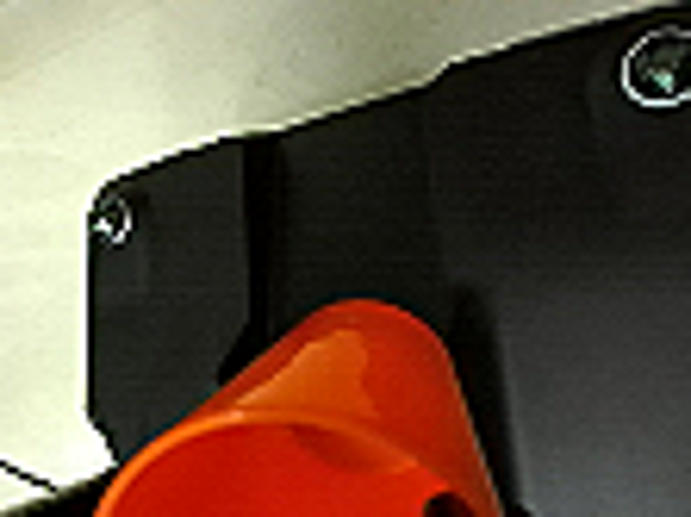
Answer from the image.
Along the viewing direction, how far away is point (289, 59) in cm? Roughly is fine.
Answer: Roughly 86 centimeters
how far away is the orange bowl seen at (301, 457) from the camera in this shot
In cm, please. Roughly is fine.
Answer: Roughly 16 centimeters
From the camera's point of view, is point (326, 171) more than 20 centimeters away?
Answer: Yes
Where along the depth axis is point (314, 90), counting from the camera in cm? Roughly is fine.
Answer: Roughly 84 centimeters
